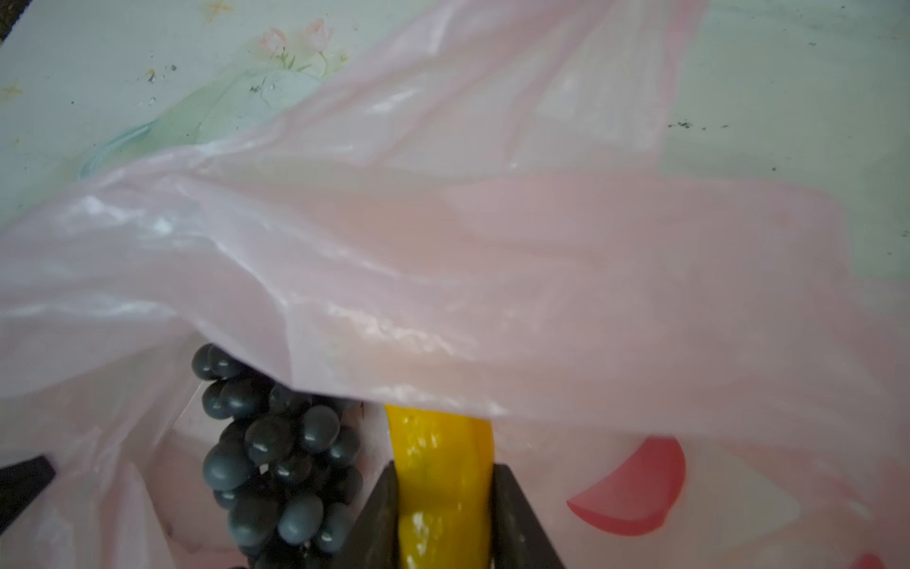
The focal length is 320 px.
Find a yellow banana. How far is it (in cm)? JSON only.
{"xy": [441, 444], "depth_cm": 8.0}
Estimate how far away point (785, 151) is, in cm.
19.2
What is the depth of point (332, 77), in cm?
23.8
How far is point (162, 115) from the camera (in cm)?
25.4
